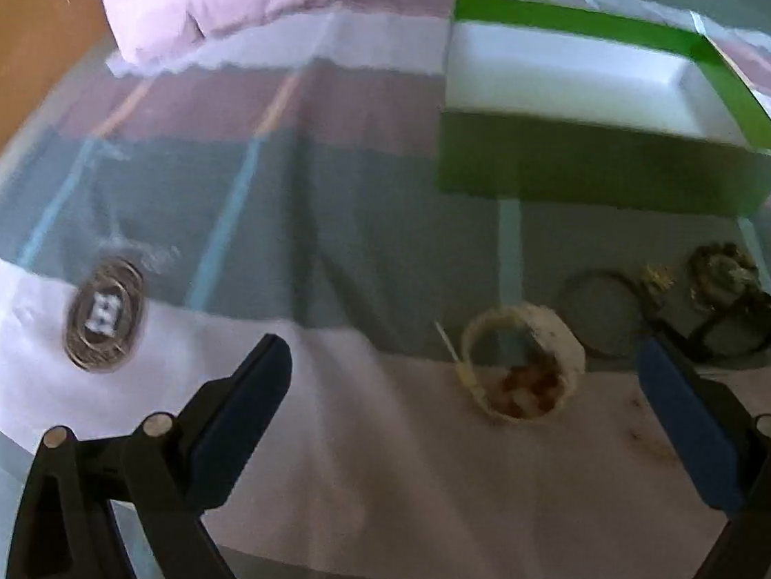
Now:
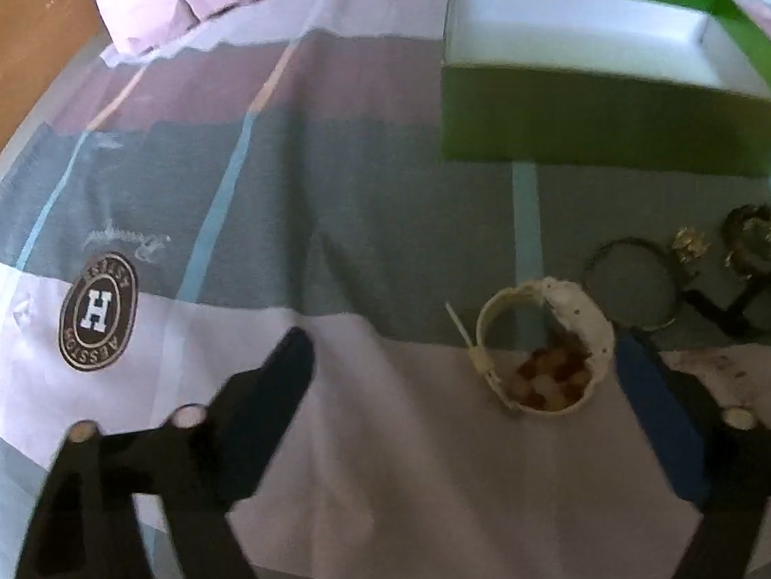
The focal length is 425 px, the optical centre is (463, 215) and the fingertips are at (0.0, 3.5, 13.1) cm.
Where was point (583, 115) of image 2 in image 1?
[566, 159]
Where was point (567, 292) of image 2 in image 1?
[544, 316]
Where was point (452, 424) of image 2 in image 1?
[439, 428]
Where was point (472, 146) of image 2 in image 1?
[464, 182]
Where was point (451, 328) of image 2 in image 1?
[440, 345]
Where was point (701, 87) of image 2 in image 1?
[678, 135]
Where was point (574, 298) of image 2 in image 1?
[550, 322]
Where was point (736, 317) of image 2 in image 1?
[698, 344]
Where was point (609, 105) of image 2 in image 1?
[593, 148]
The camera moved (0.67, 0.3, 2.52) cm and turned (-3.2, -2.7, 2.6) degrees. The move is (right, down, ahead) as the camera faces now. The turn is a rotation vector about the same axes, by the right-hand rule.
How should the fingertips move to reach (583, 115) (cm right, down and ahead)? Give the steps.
Match in image 1: (566, 159)
Lens distortion: too large to triangulate
Estimated depth: about 23.3 cm
Right of the camera: about 6.9 cm
Down from the camera: about -5.8 cm
Offset = (right, down, depth) - fingertips = (6.9, -5.8, 23.3) - (0.0, 3.5, 13.1) = (6.9, -9.3, 10.2) cm
Between the fingers? no
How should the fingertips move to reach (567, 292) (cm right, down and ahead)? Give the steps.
Match in image 1: (544, 316)
Lens distortion: small
Corrected for the turn = (544, 316) rotated by (3.2, 2.7, -2.6) degrees = (568, 288)
Disparity in y = 288 - 292 = -4 px, too small to triangulate
Estimated depth: about 17.8 cm
Right of the camera: about 4.5 cm
Down from the camera: about 3.3 cm
Offset = (right, down, depth) - fingertips = (4.5, 3.3, 17.8) - (0.0, 3.5, 13.1) = (4.5, -0.2, 4.7) cm
Between the fingers? no
